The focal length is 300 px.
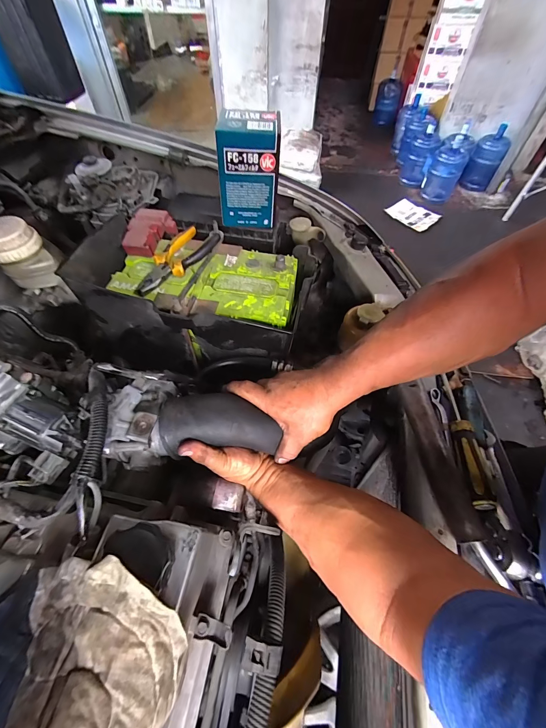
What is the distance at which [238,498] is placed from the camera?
377mm

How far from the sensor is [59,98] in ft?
3.880

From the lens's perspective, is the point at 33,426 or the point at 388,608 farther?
the point at 33,426

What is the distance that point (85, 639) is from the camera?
9.09 inches

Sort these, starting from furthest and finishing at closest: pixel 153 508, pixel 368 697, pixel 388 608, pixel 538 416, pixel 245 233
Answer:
1. pixel 538 416
2. pixel 245 233
3. pixel 368 697
4. pixel 153 508
5. pixel 388 608

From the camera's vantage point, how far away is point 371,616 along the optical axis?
25.1 centimetres

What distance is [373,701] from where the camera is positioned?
40.1cm

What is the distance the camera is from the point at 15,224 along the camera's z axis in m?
0.474

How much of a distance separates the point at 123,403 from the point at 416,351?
1.113ft

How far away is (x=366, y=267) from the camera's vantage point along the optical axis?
1.889 ft

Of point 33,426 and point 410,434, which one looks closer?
point 33,426

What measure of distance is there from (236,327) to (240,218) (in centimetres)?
25.5

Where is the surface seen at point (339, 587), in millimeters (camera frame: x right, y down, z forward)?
(61, 203, 278)

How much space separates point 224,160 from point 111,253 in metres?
0.239

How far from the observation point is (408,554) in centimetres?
26.6

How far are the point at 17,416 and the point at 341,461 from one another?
0.648m

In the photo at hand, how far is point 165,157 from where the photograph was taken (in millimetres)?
621

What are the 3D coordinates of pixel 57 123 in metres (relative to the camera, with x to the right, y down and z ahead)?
(-0.423, -0.472, 0.587)

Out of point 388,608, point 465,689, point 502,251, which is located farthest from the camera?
point 502,251

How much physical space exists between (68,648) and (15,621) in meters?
0.051

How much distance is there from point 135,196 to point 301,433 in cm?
53.3

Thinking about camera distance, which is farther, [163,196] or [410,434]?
[163,196]

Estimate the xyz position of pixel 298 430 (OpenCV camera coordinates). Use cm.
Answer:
(3.0, 7.9, 36.2)
